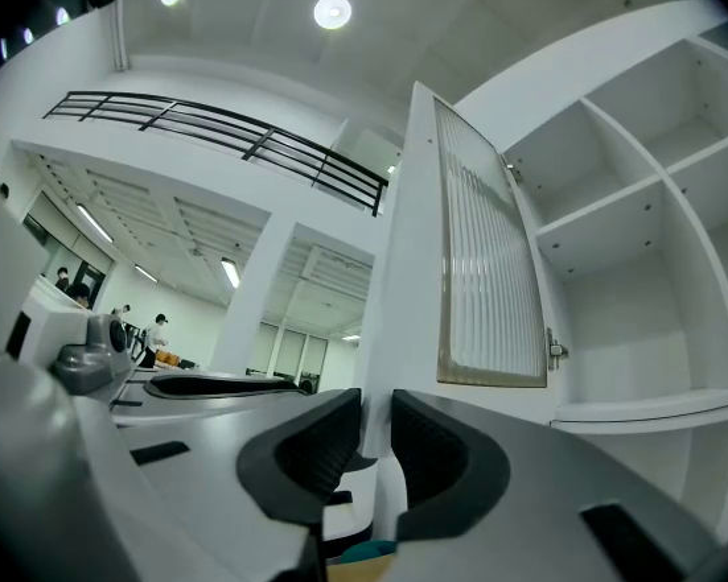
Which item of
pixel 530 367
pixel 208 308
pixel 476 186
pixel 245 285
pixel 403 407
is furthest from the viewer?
pixel 208 308

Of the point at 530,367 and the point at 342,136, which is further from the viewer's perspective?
the point at 342,136

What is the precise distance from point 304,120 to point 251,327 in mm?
3177

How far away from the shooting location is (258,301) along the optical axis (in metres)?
1.294

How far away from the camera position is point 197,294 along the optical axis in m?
4.261

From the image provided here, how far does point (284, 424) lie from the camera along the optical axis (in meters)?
0.064

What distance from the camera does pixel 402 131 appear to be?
2.852 meters

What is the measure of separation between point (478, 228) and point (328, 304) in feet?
11.621

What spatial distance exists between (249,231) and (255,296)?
53.65 inches

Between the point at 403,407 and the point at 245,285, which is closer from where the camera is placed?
the point at 403,407

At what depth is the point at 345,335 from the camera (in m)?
5.281

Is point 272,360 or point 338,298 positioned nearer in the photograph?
point 338,298

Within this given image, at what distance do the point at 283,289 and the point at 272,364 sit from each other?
9.301 feet

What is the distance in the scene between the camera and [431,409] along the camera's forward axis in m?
0.074

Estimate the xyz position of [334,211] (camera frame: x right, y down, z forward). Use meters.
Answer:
(-0.269, -0.722, 1.760)

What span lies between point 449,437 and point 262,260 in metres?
1.546

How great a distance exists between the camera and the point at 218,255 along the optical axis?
105.74 inches

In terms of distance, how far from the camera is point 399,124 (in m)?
2.894

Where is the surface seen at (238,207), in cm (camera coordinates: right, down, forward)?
(-109.2, -72.1, 153.4)

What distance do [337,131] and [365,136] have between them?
47.1 centimetres

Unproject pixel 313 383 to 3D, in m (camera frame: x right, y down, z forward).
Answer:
(-1.450, 2.612, 5.314)

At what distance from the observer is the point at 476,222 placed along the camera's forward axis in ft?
0.682

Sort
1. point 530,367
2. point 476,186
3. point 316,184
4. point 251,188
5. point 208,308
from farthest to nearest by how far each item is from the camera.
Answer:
point 208,308, point 316,184, point 251,188, point 476,186, point 530,367
